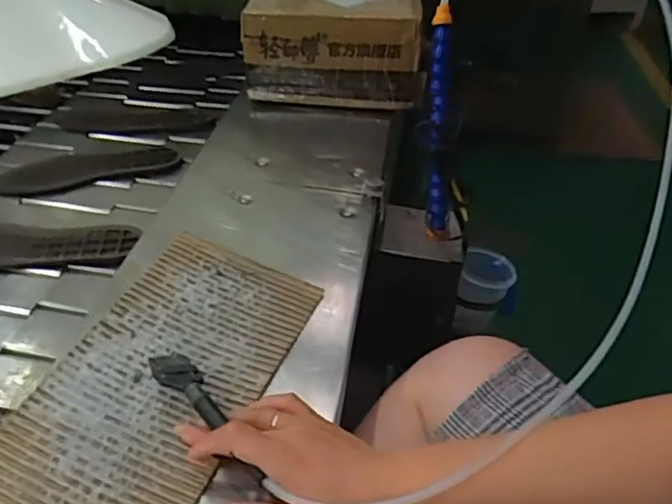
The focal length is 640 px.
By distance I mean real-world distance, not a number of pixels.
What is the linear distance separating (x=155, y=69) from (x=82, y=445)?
34.48 inches

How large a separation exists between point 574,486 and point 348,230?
0.38 metres

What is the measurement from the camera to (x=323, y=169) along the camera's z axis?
0.82m

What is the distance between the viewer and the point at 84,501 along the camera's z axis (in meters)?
0.43

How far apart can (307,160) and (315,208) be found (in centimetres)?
11.3

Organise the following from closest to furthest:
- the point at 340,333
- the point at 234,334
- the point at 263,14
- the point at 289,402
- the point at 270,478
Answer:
the point at 270,478, the point at 289,402, the point at 234,334, the point at 340,333, the point at 263,14

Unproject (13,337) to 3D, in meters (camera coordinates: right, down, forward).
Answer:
(-0.322, 0.085, 0.615)

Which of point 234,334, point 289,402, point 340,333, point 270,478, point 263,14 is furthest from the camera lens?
point 263,14

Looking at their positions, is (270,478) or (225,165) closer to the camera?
(270,478)

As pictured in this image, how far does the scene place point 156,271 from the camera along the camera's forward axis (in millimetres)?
607

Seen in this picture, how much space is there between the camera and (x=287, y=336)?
0.58 meters

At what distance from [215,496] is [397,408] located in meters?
0.18

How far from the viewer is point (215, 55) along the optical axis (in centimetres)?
125.9

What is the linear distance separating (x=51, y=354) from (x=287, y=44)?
54.3 centimetres

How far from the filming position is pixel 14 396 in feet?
1.82

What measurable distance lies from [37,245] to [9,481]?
0.34 m

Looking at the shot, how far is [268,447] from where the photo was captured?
432 mm

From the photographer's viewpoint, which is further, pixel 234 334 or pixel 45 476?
pixel 234 334

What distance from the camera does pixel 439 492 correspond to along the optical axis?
410 mm

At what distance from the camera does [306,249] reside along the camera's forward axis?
2.313 feet

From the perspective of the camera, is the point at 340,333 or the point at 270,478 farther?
the point at 340,333

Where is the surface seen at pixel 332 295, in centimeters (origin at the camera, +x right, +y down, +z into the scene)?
(-0.6, 4.9, 73.9)

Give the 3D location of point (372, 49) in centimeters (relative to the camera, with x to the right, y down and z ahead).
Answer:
(5.1, -29.4, 91.4)
